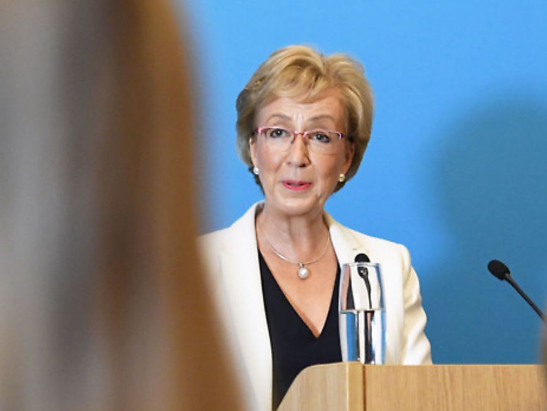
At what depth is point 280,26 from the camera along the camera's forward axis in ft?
35.2

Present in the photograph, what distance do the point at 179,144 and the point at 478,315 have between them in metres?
9.06

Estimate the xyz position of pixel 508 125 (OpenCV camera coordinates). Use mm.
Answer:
(845, -287, 11191)

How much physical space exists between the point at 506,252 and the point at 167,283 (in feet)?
30.3

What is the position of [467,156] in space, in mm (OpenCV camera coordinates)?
(690, -174, 11053)

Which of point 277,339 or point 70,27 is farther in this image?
point 277,339

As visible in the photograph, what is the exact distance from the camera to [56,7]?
5.85 ft

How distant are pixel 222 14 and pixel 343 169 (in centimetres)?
81

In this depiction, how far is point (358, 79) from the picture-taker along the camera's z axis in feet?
33.3

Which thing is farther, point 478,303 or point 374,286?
point 478,303

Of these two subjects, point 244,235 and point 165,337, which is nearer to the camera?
point 165,337

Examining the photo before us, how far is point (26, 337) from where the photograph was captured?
1.70 m

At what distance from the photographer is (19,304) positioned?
170cm

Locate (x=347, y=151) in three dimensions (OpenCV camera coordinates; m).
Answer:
(0.24, -0.18, 10.14)

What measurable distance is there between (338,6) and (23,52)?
9.15m

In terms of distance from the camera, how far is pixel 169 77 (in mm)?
1842

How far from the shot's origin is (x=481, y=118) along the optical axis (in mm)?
11106

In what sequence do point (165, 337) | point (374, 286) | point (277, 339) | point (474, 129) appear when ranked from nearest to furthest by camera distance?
point (165, 337)
point (374, 286)
point (277, 339)
point (474, 129)

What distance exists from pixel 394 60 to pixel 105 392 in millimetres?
9230

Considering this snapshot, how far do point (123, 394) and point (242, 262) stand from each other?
7.74 metres

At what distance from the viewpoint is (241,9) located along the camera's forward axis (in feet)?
35.0

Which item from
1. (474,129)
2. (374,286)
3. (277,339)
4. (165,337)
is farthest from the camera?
(474,129)

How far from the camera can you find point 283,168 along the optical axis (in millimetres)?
9891
